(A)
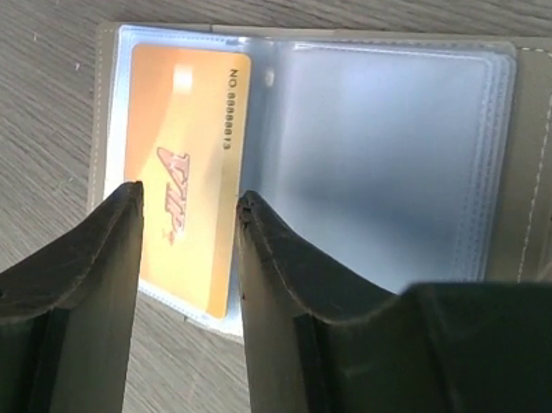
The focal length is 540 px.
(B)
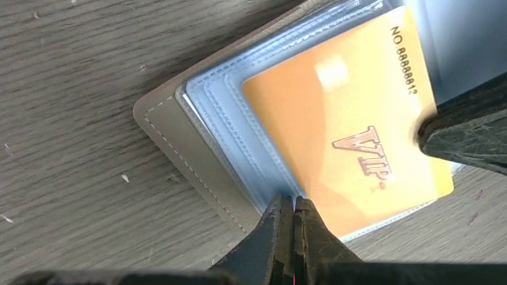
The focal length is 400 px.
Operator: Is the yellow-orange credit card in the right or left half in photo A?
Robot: Left
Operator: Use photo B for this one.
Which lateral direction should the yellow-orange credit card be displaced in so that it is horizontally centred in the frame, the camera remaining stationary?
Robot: Left
